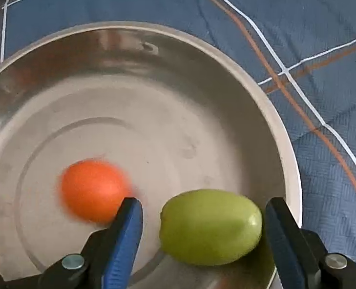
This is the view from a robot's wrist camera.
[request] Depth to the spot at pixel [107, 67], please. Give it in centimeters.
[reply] 20.9 centimetres
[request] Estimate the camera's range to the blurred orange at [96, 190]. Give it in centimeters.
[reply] 15.6 centimetres
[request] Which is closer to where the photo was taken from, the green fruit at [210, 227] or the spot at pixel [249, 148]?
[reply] The green fruit at [210, 227]
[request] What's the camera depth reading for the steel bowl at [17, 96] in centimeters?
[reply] 20.3 centimetres
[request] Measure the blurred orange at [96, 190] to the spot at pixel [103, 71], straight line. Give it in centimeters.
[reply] 9.5 centimetres
